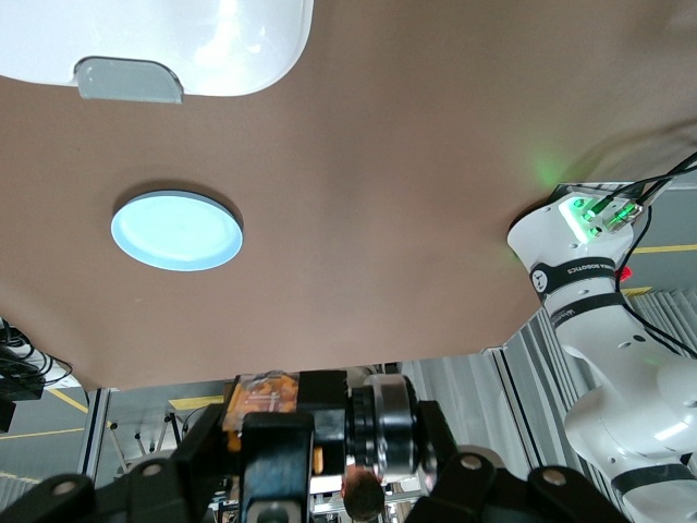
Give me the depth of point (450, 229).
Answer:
29.3 inches
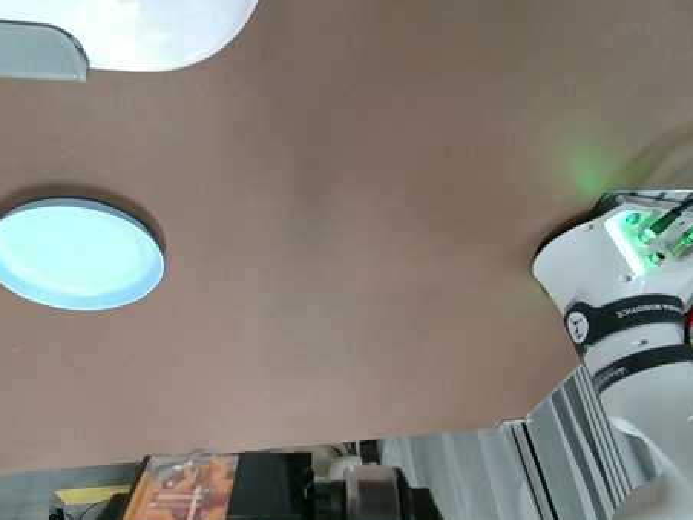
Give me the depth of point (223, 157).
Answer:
22.3 inches
